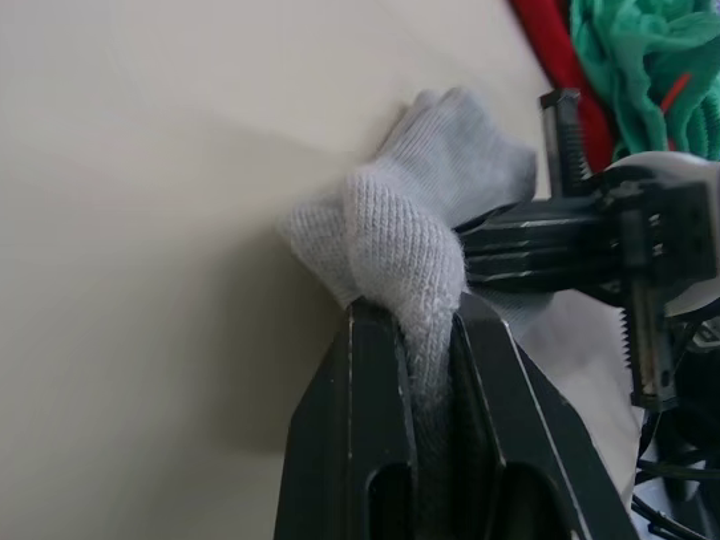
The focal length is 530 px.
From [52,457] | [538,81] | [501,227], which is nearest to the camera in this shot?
[52,457]

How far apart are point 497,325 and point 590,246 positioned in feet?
0.36

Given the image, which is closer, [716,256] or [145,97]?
[145,97]

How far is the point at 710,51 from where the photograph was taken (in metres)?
0.31

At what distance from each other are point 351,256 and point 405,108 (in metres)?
0.10

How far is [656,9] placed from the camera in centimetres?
34.9

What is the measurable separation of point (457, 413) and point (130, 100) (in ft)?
0.27

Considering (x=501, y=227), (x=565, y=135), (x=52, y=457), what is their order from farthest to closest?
(x=565, y=135) → (x=501, y=227) → (x=52, y=457)

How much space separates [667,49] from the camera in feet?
1.01

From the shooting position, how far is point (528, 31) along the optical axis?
0.30m

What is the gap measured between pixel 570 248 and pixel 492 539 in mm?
123

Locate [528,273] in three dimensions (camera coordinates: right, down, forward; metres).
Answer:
(0.051, 0.001, 0.158)

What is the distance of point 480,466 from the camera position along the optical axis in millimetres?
61

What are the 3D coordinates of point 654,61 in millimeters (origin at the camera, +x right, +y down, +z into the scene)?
(185, -131, 324)

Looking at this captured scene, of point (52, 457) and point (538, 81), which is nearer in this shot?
point (52, 457)

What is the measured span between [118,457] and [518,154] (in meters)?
0.14

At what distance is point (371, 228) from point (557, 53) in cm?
29.3

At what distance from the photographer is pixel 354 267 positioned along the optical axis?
3.32 inches

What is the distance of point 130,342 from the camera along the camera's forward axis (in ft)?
0.29

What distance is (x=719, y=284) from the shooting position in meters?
0.17

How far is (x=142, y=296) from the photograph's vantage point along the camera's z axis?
0.303 feet

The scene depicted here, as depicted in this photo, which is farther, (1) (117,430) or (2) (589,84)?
(2) (589,84)

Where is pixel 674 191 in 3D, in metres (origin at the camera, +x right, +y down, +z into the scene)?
(0.103, -0.026, 0.170)
